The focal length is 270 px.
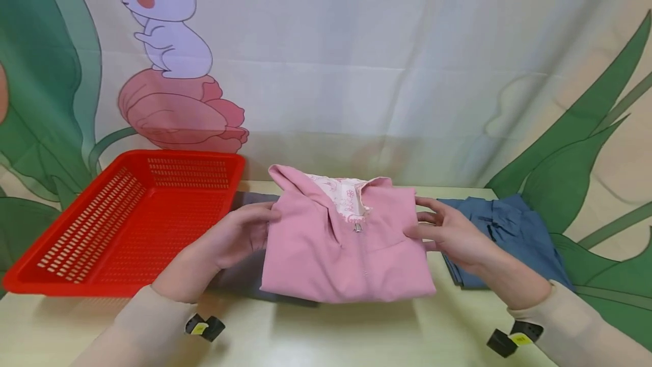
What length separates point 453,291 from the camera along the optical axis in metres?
0.520

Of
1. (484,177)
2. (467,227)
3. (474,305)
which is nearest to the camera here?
(467,227)

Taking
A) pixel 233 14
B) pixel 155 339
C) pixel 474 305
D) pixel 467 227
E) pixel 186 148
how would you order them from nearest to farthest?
1. pixel 155 339
2. pixel 467 227
3. pixel 233 14
4. pixel 474 305
5. pixel 186 148

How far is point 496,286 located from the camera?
0.337 m

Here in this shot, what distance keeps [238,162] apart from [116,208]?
26.0 cm

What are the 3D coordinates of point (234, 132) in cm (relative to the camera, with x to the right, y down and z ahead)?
(-20.5, -11.6, 57.2)

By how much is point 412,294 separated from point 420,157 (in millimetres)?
393

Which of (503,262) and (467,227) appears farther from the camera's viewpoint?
(467,227)

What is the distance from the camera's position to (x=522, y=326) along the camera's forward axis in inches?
12.63

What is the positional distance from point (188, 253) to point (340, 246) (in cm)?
19.4

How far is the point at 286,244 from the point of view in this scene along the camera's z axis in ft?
1.169

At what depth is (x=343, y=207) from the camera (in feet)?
1.468

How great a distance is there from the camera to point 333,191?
459 mm

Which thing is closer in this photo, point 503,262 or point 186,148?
point 503,262

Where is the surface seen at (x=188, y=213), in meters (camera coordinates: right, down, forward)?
(-0.304, 0.072, 0.573)

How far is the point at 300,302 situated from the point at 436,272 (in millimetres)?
281

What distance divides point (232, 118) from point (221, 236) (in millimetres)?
305

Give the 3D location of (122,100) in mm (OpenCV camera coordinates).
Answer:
(-385, -166, 498)

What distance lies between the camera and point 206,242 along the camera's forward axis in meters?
0.339

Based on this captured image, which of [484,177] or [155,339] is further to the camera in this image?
[484,177]

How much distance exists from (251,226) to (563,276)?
61.4 cm

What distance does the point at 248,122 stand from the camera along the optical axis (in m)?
0.559

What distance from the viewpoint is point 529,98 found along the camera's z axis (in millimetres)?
550
